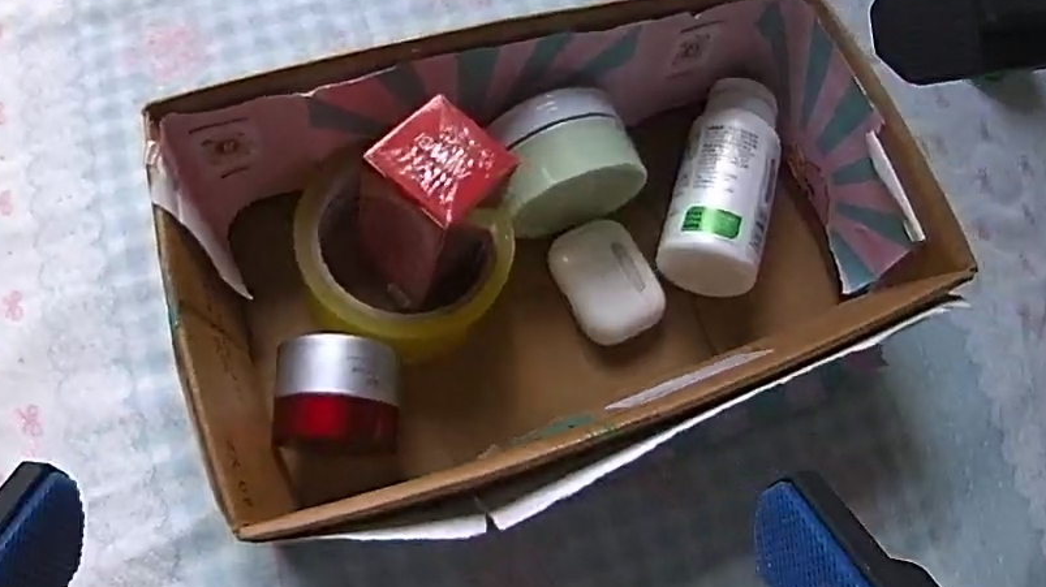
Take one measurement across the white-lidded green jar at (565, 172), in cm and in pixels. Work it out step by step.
True size ≈ 6.3 cm
Edge pixels: (528, 99), (589, 220)
Size in pixels = √((589 - 528)² + (220 - 99)²) = 136 px
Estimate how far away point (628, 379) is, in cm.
36.6
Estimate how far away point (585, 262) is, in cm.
36.9
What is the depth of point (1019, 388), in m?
0.363
